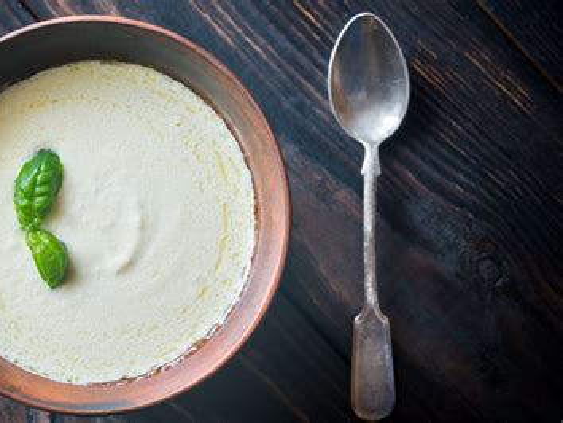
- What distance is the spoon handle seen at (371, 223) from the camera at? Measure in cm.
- 54.8 cm.
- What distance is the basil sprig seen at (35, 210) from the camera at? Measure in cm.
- 51.3 cm.
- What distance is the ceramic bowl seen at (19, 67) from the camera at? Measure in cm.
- 53.3 cm.
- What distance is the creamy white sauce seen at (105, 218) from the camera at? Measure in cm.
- 52.2 cm.
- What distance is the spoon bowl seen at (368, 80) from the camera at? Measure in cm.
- 55.8 cm.
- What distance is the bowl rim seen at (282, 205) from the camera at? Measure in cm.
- 51.5 cm.
